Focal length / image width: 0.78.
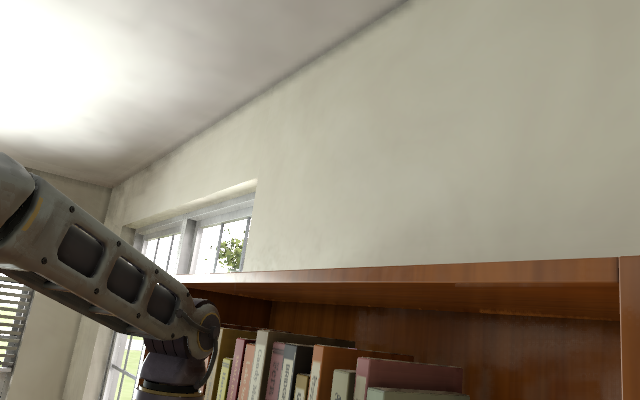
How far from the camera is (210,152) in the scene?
2023mm

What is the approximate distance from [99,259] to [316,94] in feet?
3.35

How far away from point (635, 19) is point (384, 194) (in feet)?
1.74

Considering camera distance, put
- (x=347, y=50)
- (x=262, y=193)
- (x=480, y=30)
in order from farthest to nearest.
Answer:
(x=262, y=193)
(x=347, y=50)
(x=480, y=30)

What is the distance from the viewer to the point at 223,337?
2.899 ft

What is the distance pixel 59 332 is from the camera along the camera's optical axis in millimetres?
3191

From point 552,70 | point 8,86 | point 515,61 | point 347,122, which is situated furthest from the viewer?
point 8,86

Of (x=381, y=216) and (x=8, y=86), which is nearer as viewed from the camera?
(x=381, y=216)

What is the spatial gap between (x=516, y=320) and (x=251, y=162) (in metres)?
1.13

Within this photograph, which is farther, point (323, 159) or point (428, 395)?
point (323, 159)

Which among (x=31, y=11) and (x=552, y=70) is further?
(x=31, y=11)

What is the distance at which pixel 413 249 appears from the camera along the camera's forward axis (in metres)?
0.95

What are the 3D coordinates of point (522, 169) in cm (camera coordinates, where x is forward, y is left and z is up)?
(79.8, -32.2, 4.9)

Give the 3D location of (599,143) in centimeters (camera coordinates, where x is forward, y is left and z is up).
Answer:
(70.5, -39.3, 7.9)

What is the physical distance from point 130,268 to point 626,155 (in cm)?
64.0

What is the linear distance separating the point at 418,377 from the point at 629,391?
308mm

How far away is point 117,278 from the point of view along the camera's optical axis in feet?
1.66

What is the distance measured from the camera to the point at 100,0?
1.32m

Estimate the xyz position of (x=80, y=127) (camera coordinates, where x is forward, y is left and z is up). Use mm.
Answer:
(2330, 1114, 337)

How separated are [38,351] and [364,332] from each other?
2913 millimetres

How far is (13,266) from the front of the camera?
41.0 cm

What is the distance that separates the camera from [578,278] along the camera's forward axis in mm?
354

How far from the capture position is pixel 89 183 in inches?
134.36
